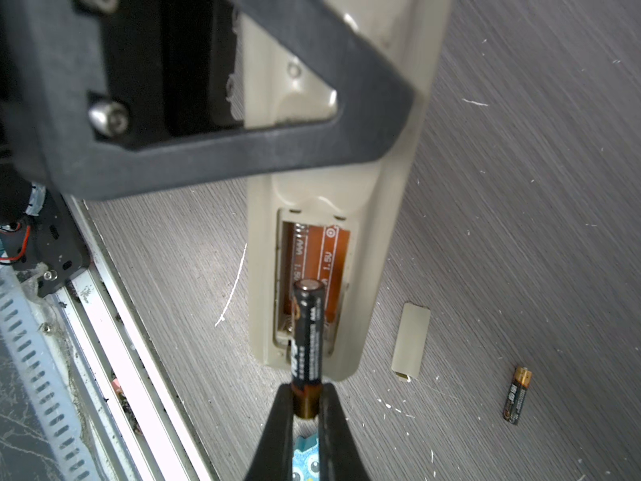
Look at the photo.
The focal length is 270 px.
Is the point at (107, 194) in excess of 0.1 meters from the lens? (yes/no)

no

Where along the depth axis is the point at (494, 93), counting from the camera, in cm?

Maybe 25.8 centimeters.

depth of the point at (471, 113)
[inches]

About 10.1 inches.

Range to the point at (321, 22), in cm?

Roughly 5.2 centimeters.

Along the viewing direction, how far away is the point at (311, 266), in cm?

I'd estimate 9.5 centimeters.

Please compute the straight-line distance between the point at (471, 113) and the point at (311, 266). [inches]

Close to 9.7 inches.

